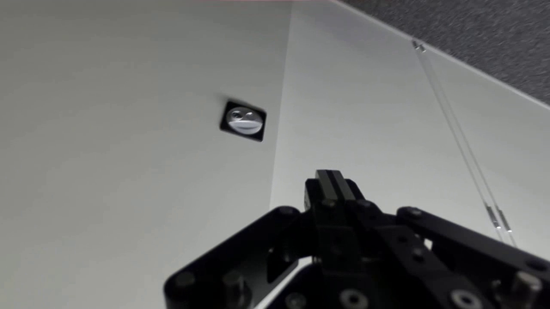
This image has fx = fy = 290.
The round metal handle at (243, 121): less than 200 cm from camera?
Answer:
Yes
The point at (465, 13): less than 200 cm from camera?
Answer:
Yes
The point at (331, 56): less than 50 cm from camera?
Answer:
No
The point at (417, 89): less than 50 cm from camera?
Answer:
No
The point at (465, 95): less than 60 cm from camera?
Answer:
No
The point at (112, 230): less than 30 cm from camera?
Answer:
No
